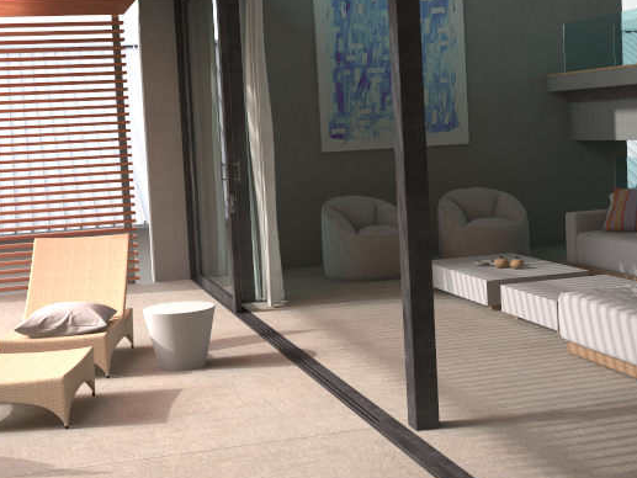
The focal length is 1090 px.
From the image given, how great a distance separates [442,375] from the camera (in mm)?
6541

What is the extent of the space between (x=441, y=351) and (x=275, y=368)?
110 centimetres

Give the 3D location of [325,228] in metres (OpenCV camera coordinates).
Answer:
(0.07, -0.11, 10.72)

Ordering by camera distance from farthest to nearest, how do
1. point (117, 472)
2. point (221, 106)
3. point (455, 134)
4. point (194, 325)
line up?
point (455, 134), point (221, 106), point (194, 325), point (117, 472)

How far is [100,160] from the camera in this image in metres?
15.6

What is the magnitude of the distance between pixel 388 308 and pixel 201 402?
9.67 feet

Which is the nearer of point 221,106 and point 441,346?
point 441,346

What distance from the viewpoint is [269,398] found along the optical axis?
630 centimetres

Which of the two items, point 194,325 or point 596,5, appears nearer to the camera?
point 194,325

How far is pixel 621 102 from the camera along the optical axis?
11452mm

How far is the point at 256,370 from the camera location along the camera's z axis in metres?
7.04

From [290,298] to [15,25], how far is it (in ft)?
13.2

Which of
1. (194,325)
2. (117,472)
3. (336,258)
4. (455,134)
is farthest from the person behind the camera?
(455,134)

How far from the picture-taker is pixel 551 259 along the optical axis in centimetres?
1139

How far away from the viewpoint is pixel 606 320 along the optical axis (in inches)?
249

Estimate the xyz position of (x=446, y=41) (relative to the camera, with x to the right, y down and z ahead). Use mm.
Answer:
(1427, -2203, 12014)

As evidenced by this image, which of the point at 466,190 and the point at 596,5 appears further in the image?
the point at 596,5

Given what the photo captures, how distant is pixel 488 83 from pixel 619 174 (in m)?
1.91

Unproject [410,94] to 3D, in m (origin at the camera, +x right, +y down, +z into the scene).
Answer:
(0.45, -0.70, 5.25)

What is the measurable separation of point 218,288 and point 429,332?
15.4 ft

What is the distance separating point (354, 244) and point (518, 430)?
528 centimetres

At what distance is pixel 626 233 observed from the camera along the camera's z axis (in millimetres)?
9934

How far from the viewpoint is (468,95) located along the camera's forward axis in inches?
479
